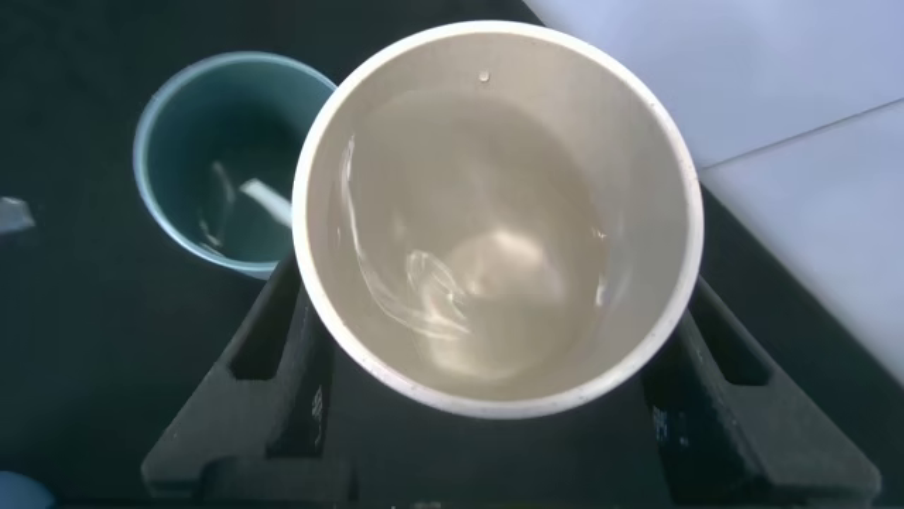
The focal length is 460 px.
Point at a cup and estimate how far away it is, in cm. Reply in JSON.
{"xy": [497, 209], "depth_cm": 12.0}
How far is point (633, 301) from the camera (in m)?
0.090
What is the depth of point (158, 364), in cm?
22.0
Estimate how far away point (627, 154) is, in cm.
9.4
